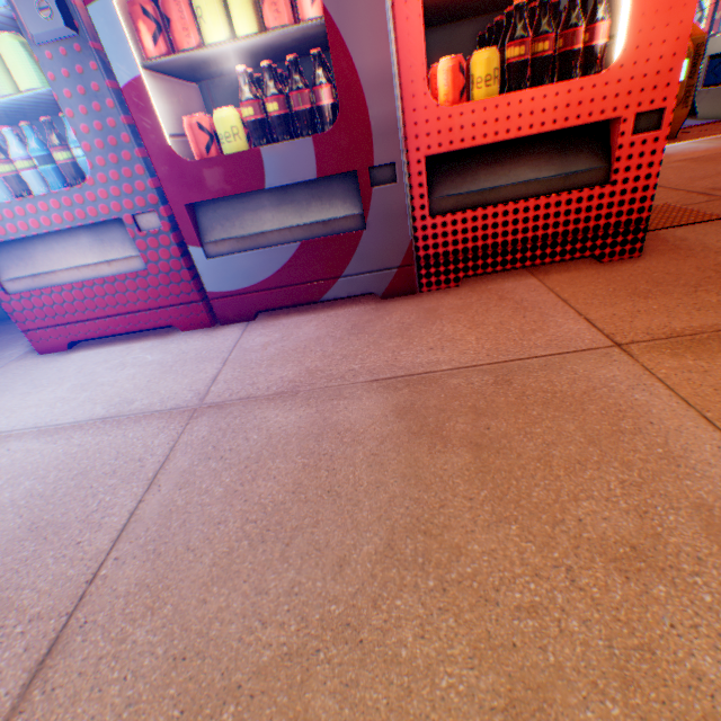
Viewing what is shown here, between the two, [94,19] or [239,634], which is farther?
[94,19]

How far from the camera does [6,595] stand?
0.85 m

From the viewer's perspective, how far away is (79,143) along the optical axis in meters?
1.57

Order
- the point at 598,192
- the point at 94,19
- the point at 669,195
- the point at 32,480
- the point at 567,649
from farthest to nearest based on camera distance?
the point at 669,195, the point at 598,192, the point at 94,19, the point at 32,480, the point at 567,649

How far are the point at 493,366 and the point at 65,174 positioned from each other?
2.21 metres

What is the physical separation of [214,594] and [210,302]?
5.24 feet

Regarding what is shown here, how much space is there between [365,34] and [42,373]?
222cm

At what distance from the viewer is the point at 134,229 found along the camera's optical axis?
1760 millimetres

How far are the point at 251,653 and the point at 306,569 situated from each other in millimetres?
166

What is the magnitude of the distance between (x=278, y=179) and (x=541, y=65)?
3.94 feet

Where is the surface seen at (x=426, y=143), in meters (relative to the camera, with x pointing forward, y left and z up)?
(1.56, -0.29, 0.94)

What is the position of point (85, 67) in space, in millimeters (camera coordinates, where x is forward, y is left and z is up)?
(1434, 1095, 1167)

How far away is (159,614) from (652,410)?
1281 millimetres

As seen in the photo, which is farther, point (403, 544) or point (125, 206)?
point (125, 206)

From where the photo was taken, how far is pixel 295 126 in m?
1.72

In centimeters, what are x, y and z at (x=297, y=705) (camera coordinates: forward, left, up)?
(58, 10, -56)

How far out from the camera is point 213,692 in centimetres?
62

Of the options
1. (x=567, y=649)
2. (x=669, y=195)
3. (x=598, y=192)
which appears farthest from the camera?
(x=669, y=195)

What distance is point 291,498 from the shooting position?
3.07 feet

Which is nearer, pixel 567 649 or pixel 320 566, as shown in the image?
pixel 567 649

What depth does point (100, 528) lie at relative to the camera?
3.16ft

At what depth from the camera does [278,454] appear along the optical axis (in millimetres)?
1079

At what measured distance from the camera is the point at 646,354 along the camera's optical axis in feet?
3.83
